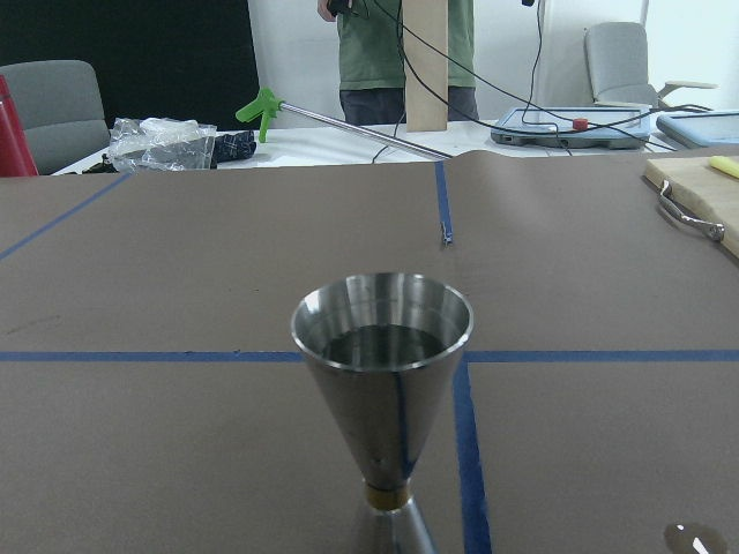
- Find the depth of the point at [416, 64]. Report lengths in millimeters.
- Depth: 1163 millimeters.
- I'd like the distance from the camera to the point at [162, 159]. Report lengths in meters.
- Somewhere near 0.965 meters.
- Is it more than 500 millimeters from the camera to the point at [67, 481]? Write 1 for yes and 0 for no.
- 0
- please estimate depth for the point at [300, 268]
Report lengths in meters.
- Roughly 0.430 meters from the viewpoint.
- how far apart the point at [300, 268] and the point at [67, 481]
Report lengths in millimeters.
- I get 225 millimeters.
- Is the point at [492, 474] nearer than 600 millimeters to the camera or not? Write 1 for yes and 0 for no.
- 1
